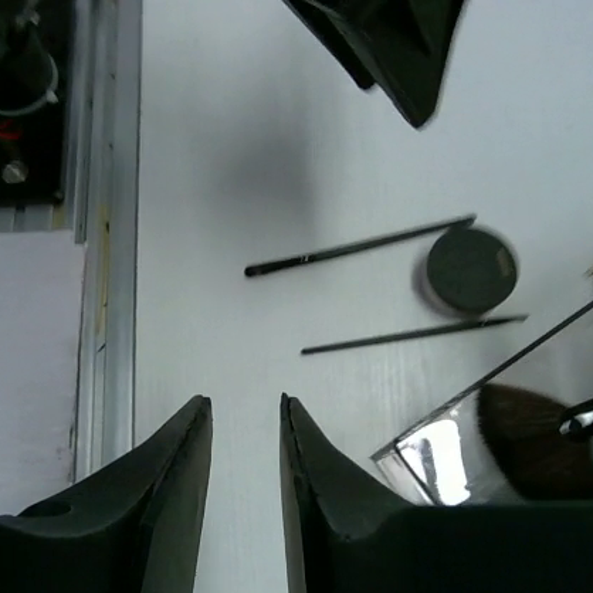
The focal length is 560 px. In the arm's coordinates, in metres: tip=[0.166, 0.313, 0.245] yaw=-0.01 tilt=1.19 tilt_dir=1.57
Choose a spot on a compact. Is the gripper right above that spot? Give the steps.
Compact: at (468, 273)
Going straight down, the gripper lands at: (261, 477)
Gap right in the image: about 0.141 m
Gap up in the image: about 0.134 m
Image right, in the arm's axes = (cos(yaw), sin(yaw)) = (cos(-0.01), sin(-0.01)) = (1.000, -0.010)
Image up, in the arm's axes = (-sin(yaw), cos(yaw)) = (0.010, 1.000)
Move = gap right * image right + gap up * image up = 0.141 * (1.000, -0.010) + 0.134 * (0.010, 1.000) = (0.142, 0.133) m
New position = tip + move = (0.166, 0.313) + (0.142, 0.133) = (0.308, 0.446) m
Distance to move = sqrt(0.142^2 + 0.133^2) = 0.195 m
Lined up (within 0.02 m)? 0.195 >= 0.02, so no
